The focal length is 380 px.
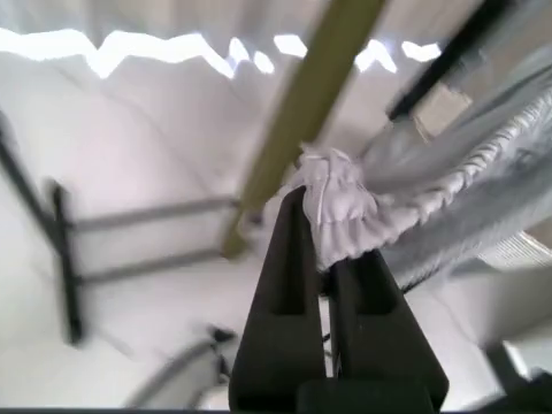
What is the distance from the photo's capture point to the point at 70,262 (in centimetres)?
86.0

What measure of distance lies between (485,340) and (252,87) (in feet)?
3.751

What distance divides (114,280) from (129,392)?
258mm

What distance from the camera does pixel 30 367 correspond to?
2.563 ft

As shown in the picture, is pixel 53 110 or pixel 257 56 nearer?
pixel 53 110

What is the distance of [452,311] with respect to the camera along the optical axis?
3.844 ft

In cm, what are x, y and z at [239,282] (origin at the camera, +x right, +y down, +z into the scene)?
(-9.7, 20.1, 100.0)

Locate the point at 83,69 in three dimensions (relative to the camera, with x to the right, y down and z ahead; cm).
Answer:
(-60.2, -43.1, 116.3)

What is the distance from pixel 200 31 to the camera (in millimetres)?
1284

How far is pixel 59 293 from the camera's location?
854mm

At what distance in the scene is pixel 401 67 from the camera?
172.0 centimetres

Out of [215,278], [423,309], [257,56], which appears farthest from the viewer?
[257,56]

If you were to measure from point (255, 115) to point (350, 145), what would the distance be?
1.181 feet

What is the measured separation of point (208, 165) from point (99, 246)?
1.269 feet

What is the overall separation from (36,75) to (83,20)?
216 mm

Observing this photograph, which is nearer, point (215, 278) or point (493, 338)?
point (215, 278)

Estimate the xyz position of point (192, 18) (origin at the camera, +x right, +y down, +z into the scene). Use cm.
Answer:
(-27.5, -62.3, 122.9)

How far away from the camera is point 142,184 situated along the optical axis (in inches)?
41.02

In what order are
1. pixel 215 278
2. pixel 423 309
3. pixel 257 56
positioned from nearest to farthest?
pixel 215 278, pixel 423 309, pixel 257 56

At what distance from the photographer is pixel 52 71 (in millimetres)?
1124

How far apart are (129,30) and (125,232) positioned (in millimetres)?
678

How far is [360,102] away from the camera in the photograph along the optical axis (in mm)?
1499

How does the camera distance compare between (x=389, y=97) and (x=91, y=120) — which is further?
(x=389, y=97)
